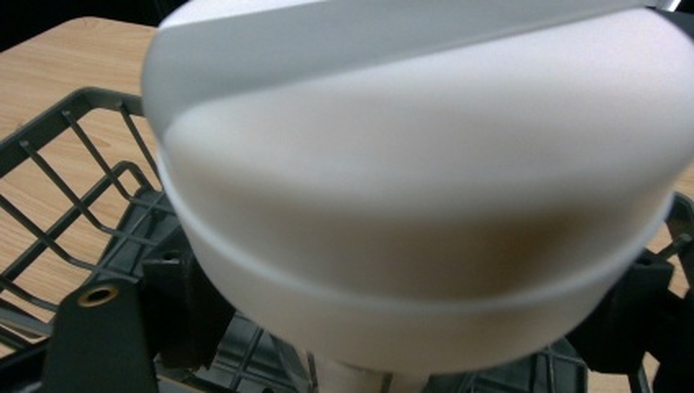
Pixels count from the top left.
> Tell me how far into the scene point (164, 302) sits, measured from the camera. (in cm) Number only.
6.9
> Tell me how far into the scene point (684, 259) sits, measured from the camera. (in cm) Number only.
10.4
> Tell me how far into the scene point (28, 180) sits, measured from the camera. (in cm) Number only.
25.8
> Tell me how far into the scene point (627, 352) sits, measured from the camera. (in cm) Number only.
6.9
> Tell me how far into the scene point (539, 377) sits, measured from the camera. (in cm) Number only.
14.8
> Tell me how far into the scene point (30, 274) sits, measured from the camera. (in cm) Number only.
20.6
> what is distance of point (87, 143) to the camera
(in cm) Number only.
15.6
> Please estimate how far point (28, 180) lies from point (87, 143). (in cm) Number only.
15.6
